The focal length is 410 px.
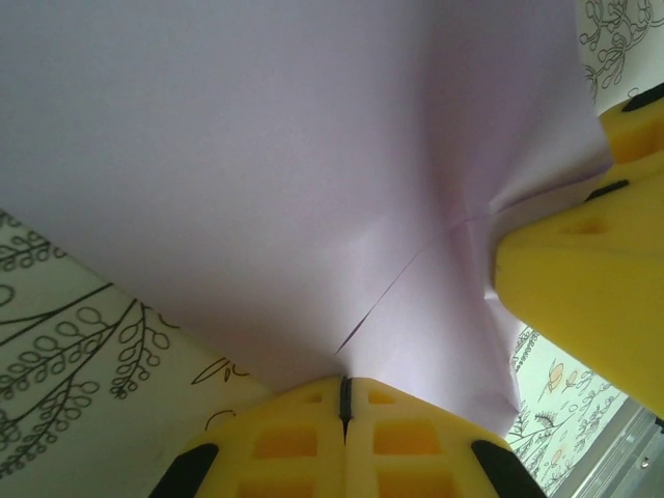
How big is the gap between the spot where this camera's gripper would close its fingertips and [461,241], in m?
0.05

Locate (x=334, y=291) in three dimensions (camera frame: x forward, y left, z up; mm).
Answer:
(81, 0, -8)

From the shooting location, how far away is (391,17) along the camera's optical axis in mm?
67

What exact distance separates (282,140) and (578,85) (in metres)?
0.09

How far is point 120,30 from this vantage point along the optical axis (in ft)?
0.16

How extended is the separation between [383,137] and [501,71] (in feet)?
0.11

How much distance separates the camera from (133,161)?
0.05 m

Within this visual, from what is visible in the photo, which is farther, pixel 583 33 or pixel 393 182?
pixel 583 33

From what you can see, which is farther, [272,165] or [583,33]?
[583,33]

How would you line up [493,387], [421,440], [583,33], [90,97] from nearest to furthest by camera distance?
[90,97] < [421,440] < [583,33] < [493,387]

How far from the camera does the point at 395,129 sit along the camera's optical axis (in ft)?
0.25

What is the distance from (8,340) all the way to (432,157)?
7.7cm

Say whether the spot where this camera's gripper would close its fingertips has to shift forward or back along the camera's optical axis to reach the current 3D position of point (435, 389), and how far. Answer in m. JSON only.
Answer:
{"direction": "forward", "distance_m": 0.021}

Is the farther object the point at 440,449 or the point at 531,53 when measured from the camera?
the point at 531,53

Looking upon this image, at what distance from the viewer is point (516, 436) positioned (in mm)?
165

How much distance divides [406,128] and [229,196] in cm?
3.6

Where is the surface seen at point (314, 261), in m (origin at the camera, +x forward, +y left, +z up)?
(0.076, 0.004, -0.002)

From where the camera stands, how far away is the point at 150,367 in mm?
66

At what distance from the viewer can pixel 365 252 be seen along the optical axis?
8.2 cm

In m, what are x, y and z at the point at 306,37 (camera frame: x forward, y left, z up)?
(0.061, 0.004, 0.032)

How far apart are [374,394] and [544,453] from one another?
0.16m

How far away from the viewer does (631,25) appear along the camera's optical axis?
0.12 metres

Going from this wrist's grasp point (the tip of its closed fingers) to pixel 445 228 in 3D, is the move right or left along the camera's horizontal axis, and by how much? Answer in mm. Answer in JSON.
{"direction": "right", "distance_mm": 23}

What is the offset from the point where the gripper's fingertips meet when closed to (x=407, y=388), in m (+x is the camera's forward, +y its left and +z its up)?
(0.013, -0.017, -0.003)

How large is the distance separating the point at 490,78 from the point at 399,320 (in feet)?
0.18

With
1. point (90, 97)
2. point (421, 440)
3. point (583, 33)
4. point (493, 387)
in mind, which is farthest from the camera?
point (493, 387)

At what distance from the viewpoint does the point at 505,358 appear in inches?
5.08
